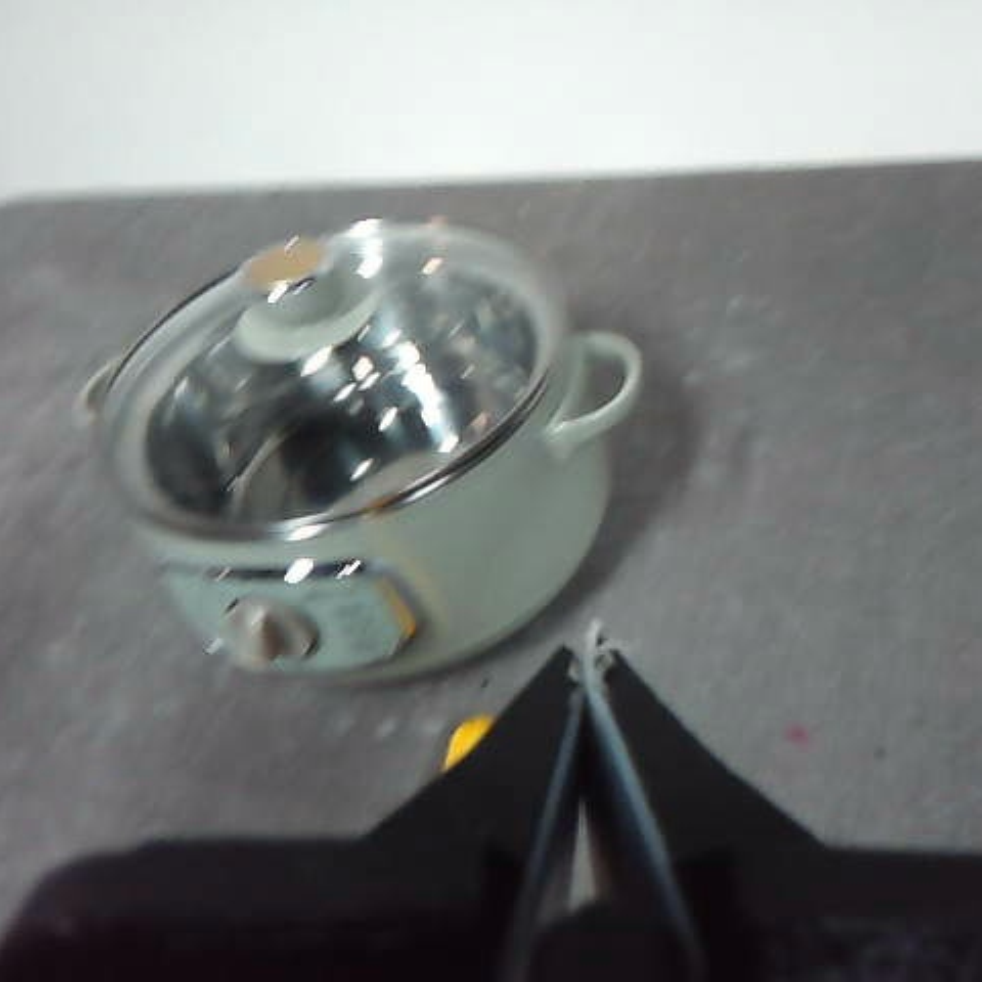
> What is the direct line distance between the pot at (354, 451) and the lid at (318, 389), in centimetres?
4.7 cm
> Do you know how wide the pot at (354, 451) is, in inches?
8.6 in
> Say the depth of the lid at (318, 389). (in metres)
0.554 m
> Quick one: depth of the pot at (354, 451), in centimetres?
58.1 cm
